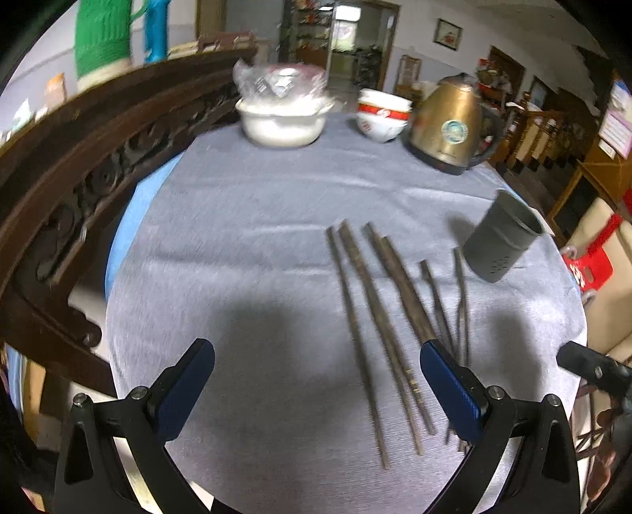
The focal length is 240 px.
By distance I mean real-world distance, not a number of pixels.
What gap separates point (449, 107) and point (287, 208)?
1.330ft

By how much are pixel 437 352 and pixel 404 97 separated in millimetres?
4631

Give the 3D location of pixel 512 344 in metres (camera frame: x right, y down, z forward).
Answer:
(0.262, 0.097, 0.232)

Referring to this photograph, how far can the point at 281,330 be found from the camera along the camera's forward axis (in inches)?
8.88

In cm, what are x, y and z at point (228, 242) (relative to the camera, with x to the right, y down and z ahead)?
(-10.7, -3.5, 28.3)

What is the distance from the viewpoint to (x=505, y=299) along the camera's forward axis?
275 millimetres

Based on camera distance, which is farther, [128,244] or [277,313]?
[128,244]

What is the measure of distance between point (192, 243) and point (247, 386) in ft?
0.61

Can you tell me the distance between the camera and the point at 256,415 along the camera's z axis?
0.17 metres

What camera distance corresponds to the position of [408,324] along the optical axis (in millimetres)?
242

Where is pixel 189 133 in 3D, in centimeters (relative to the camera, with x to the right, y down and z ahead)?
(-28.4, -31.2, 42.9)

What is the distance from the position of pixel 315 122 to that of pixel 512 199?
0.36m

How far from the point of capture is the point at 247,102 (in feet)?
1.19

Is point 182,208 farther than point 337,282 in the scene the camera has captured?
Yes

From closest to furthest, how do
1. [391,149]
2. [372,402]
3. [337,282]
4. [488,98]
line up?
[372,402], [337,282], [391,149], [488,98]

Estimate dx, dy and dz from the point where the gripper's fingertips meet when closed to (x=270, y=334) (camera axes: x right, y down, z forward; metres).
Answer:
(-0.042, 0.024, 0.092)

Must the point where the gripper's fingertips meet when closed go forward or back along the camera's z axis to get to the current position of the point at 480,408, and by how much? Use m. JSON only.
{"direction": "back", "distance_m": 0.076}

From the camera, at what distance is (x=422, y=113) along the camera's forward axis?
41.1 centimetres

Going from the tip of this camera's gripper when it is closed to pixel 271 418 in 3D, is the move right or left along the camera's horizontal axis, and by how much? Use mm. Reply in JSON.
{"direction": "left", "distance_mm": 36}

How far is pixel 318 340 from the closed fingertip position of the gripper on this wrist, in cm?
9.8

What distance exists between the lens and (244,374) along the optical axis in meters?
0.20

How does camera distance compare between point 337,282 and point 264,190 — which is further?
point 264,190

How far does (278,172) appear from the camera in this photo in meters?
0.39

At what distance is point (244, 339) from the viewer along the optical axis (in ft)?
0.71

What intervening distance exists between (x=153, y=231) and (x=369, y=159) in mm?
415

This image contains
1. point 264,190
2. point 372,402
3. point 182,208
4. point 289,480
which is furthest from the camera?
point 264,190

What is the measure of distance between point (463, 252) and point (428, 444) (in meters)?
0.25
